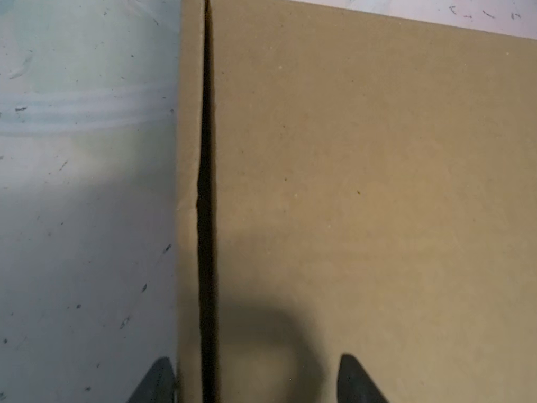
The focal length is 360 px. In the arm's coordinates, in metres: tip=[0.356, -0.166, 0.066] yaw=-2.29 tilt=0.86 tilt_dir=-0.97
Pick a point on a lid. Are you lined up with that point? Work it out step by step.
Lid: pixel (472, 203)
Where the gripper would land, going straight down: (240, 353)
Gap right in the image ≈ 0.091 m
Gap up in the image ≈ 0.046 m
Image right, in the arm's axes = (cos(yaw), sin(yaw)) = (cos(-2.29), sin(-2.29)) = (-0.659, -0.752)
Image up, in the arm's axes = (-sin(yaw), cos(yaw)) = (0.752, -0.659)
Move = gap right × image right + gap up × image up = 0.091 × (-0.659, -0.752) + 0.046 × (0.752, -0.659) = (-0.025, -0.099) m
Target = tip + move = (0.356, -0.166) + (-0.025, -0.099) = (0.331, -0.265) m
Distance to move = √((-0.025)² + (-0.099)²) = 0.102 m
Lined up (within 0.02 m)? 0.102 ≥ 0.02, so no
